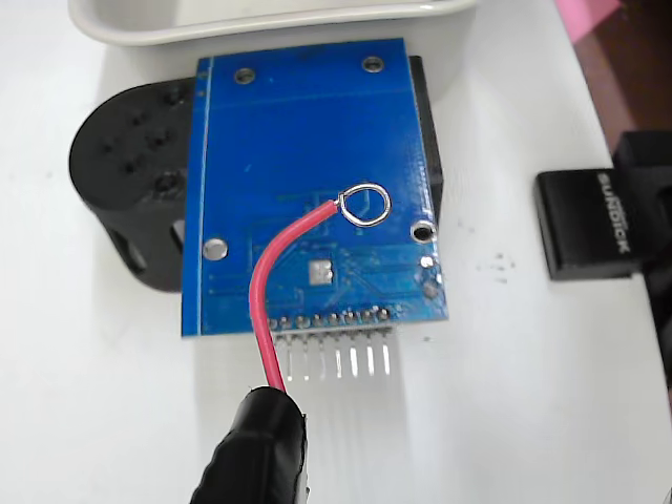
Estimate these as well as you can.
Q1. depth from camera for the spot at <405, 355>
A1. 0.301 m.

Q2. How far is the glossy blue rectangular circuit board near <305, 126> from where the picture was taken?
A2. 0.272 m.

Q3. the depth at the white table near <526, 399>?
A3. 0.288 m.

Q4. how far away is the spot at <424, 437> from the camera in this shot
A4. 0.283 m.

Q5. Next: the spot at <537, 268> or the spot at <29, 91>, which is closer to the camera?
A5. The spot at <537, 268>.

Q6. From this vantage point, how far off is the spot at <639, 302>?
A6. 0.306 m.

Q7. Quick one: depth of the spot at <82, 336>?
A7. 0.312 m.

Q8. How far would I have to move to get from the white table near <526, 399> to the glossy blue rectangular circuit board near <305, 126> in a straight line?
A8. 0.142 m.

